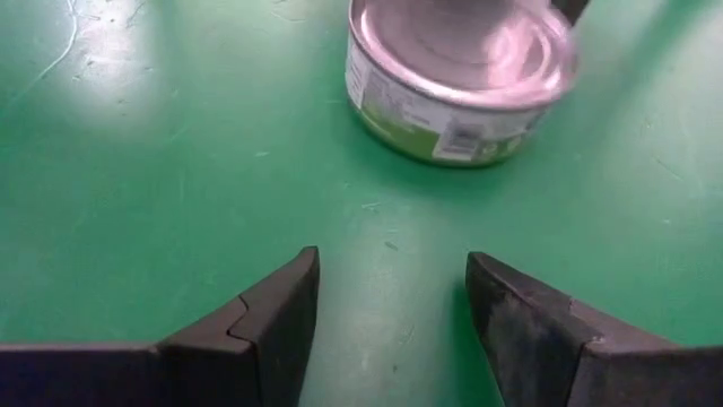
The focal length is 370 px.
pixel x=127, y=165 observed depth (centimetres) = 11.1
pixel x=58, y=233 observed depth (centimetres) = 9.9
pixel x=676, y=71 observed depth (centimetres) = 16.5
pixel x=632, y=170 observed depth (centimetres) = 13.3
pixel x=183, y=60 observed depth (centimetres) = 13.5
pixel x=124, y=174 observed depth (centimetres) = 11.0
